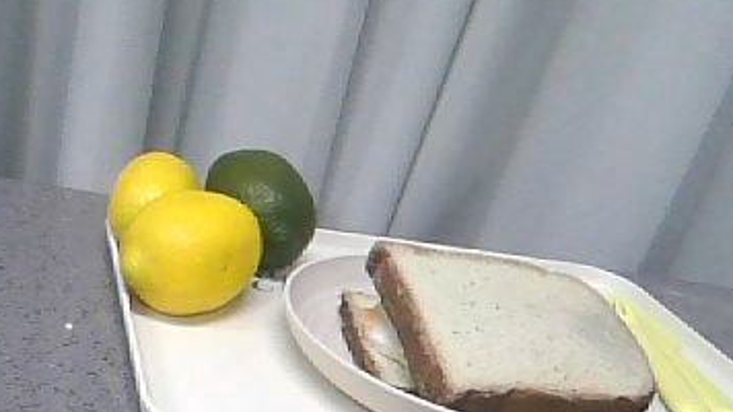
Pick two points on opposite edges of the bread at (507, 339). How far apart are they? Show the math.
True size ≈ 13.8 cm
Edges: (387, 318), (647, 365)
Size in the image = √((647 − 387)² + (365 − 318)²) = 264 px
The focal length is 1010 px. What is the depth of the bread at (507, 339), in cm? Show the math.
Distance = focal length × true size / size in the image = 1010 × 13.8 / 264 = 52.8 cm
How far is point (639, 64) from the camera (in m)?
0.74
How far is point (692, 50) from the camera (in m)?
0.73
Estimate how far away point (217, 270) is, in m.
0.52
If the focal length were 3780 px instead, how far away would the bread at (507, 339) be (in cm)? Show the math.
Distance = focal length × true size / size in the image = 3780 × 13.8 / 264 = 197.6 cm
